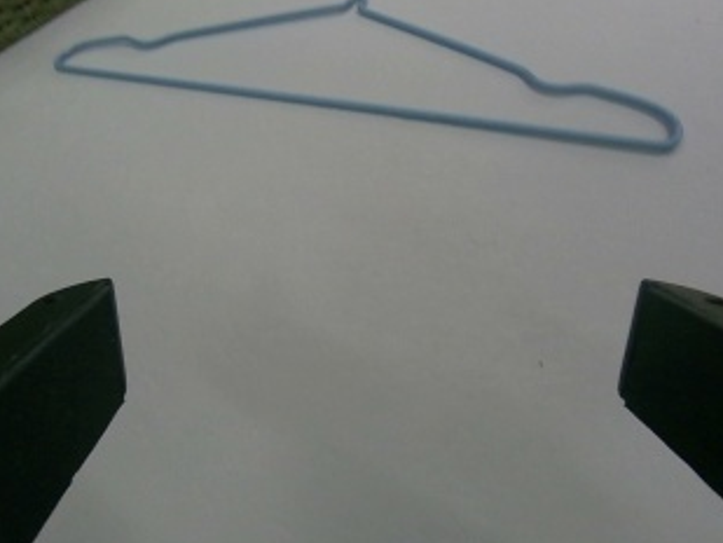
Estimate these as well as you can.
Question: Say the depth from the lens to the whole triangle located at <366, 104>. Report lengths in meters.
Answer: 0.291 m from the camera.

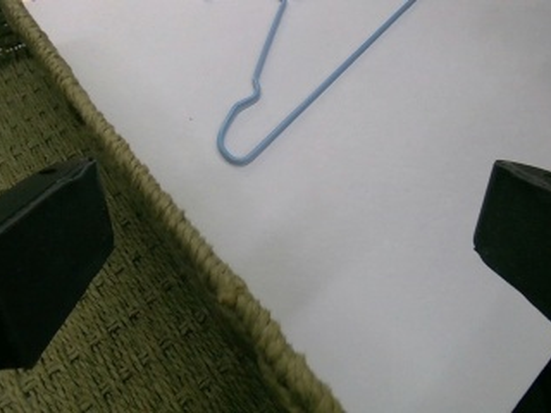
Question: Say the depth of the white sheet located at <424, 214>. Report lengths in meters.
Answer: 0.245 m from the camera.

